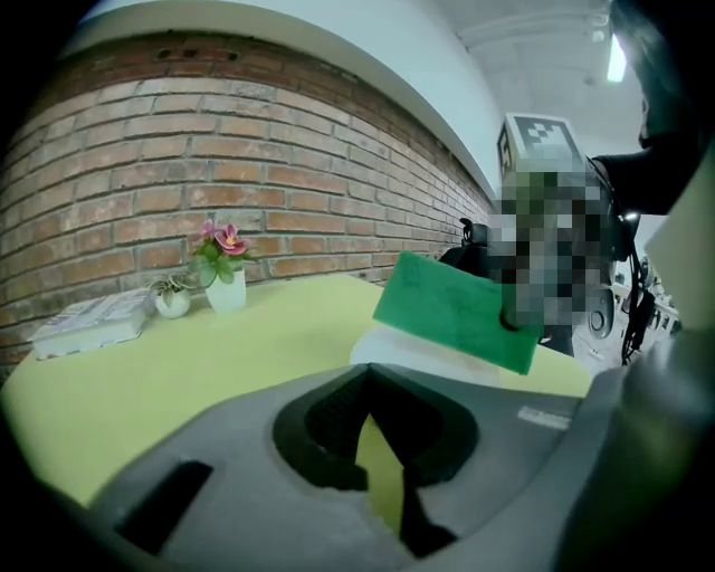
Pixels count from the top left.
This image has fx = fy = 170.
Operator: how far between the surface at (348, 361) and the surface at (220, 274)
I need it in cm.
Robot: Roughly 21.4 centimeters.
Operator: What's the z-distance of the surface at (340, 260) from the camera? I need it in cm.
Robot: Roughly 53.5 centimeters.
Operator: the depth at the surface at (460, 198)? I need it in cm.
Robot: Roughly 102.2 centimeters.
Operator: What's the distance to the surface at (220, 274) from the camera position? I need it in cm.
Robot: Roughly 20.2 centimeters.
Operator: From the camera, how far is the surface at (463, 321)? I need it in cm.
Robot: Roughly 12.6 centimeters.
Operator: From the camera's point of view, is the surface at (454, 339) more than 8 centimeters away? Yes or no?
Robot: Yes.
